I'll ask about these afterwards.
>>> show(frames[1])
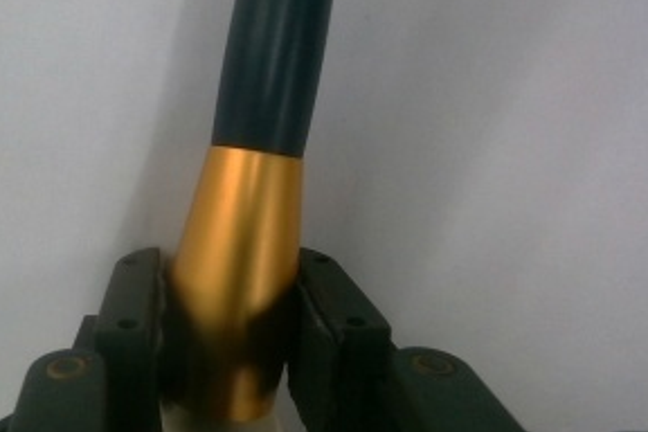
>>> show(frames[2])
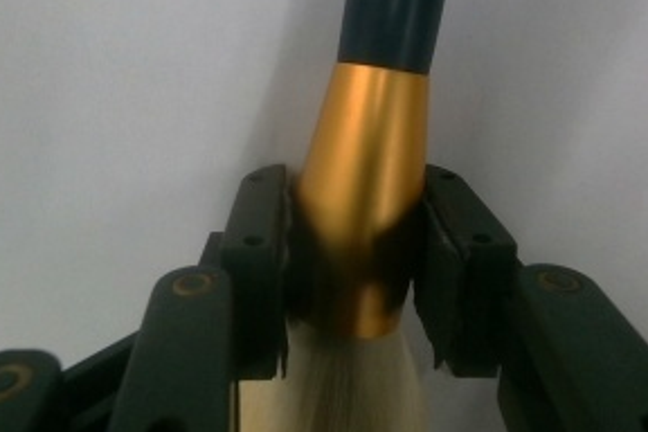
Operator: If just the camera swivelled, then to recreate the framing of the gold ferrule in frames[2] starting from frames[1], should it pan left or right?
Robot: left
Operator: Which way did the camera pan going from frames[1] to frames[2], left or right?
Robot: left
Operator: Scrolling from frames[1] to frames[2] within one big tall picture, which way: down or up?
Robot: down
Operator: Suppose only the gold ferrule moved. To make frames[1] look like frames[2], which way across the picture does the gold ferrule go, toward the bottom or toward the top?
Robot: toward the top
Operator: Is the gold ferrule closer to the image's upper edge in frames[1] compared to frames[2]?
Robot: no
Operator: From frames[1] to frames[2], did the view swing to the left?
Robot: yes
